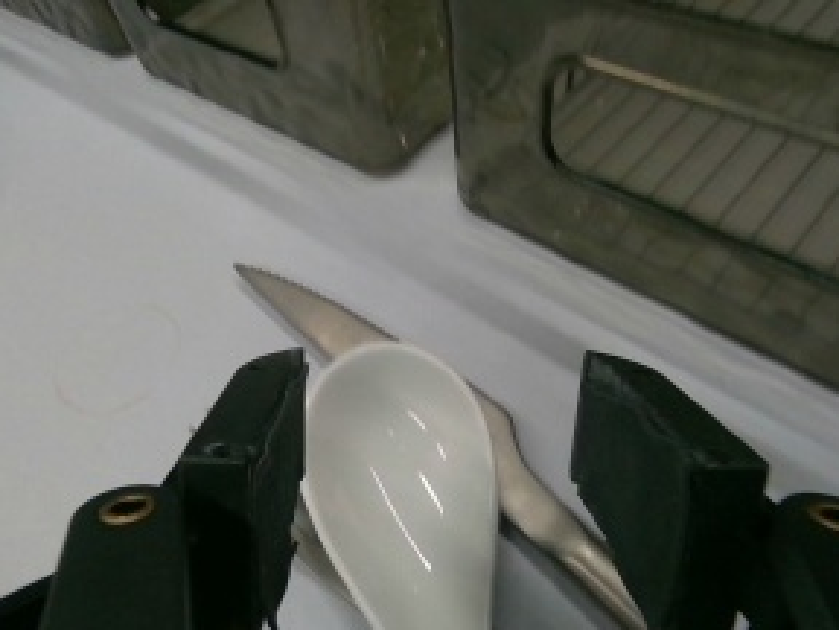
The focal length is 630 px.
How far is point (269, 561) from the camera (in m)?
0.07
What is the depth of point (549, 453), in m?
0.15
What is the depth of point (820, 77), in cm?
10.4
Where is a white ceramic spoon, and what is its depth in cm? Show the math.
Pixel: (397, 488)
Endpoints: (313, 522), (496, 522)
Size in the image = 496 − 313 = 183 px
True size ≈ 3.9 cm
Distance from the camera = focal length × true size / size in the image = 630 × 3.9 / 183 = 13.4 cm
